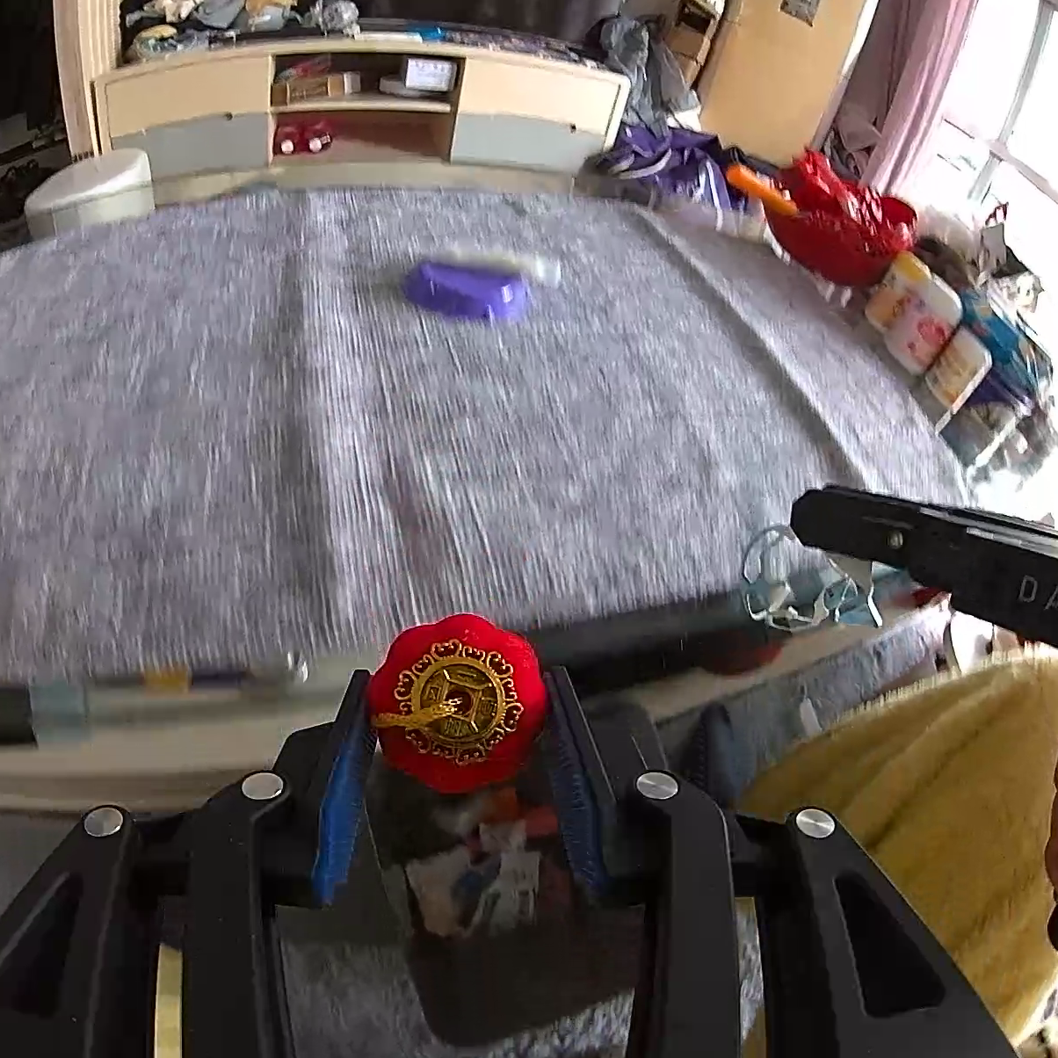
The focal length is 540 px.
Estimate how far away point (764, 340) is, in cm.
32.8
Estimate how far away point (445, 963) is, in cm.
36.1
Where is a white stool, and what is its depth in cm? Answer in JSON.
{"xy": [111, 186], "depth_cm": 76.6}
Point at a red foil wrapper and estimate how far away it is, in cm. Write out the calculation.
Position in the image: (458, 702)
Edges: (374, 728), (541, 680)
Size in the image = sqrt((541 - 374)**2 + (728 - 680)**2) = 174 px
True size ~ 3.4 cm
Distance from the camera = focal length * true size / size in the image = 540 * 3.4 / 174 = 10.6 cm
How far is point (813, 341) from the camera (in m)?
0.366
